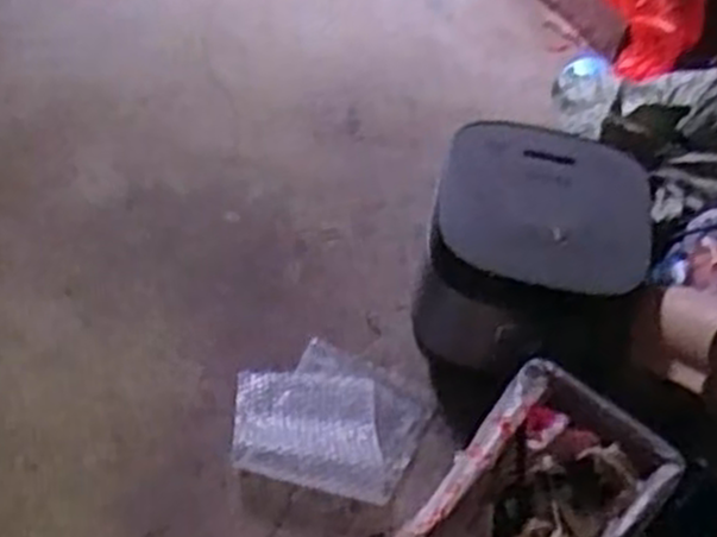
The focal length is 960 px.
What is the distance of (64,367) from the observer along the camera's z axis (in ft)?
3.855

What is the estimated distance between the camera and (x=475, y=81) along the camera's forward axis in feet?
5.808

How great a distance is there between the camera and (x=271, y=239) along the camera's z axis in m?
1.391

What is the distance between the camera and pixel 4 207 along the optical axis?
49.97 inches

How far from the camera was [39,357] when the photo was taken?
118.3cm

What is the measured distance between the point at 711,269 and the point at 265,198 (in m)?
0.621

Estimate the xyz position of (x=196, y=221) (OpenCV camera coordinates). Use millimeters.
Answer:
(-239, -69, 1397)

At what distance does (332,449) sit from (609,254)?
389mm

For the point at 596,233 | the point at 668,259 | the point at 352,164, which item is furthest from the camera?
the point at 352,164

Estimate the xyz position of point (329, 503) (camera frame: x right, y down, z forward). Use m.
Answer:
(-0.035, 0.276, 1.128)

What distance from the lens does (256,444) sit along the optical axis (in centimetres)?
114.6

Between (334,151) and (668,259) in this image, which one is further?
(334,151)

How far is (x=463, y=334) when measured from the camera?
3.925ft

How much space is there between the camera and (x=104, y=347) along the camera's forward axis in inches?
46.89

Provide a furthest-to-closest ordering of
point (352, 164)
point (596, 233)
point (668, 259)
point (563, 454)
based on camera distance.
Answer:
1. point (352, 164)
2. point (668, 259)
3. point (596, 233)
4. point (563, 454)

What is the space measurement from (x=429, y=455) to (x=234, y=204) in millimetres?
497

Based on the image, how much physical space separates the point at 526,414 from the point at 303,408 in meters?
0.305

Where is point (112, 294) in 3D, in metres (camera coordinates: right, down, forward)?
(-0.322, 0.034, 1.228)

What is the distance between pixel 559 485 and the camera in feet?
3.296

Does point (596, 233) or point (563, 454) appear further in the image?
point (596, 233)

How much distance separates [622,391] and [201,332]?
529mm

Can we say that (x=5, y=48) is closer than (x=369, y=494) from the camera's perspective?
No

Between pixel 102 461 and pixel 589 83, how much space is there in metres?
0.877
